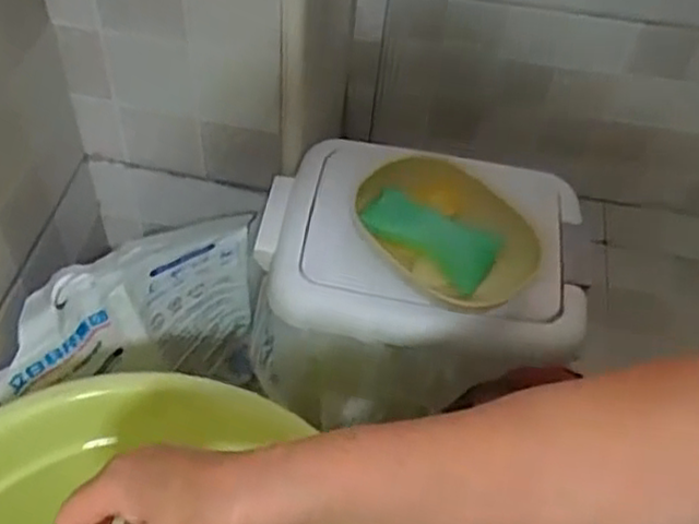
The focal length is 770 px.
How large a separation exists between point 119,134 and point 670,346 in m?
0.793

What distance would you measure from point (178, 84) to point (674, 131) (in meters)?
0.760

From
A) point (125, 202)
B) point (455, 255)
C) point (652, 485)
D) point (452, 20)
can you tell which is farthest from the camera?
point (452, 20)

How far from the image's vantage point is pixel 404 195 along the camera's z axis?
24.81 inches

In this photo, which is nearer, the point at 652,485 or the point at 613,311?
the point at 652,485

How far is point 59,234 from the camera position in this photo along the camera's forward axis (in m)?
0.712

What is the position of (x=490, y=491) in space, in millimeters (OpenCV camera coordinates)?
(64, 105, 355)

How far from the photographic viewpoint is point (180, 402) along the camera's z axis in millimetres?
562

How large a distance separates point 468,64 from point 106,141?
1.829 feet

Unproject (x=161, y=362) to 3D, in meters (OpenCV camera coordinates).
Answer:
(-0.193, 0.104, 0.781)

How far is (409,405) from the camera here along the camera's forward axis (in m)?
0.711

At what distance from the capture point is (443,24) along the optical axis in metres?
1.013

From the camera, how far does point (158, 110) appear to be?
67.3 cm

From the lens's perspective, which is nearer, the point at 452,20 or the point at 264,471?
the point at 264,471

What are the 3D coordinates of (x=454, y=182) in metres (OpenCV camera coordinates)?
(0.087, -0.065, 0.641)

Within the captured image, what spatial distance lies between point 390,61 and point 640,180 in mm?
423

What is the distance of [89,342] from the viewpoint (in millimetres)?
682

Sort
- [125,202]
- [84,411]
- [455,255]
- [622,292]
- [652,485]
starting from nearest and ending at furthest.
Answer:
1. [652,485]
2. [84,411]
3. [455,255]
4. [125,202]
5. [622,292]

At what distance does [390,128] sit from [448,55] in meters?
0.174

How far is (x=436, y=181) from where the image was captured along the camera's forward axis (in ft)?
2.087

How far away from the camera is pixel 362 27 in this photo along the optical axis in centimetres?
103.3

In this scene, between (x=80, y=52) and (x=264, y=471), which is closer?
(x=264, y=471)

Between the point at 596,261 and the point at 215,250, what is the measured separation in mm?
626
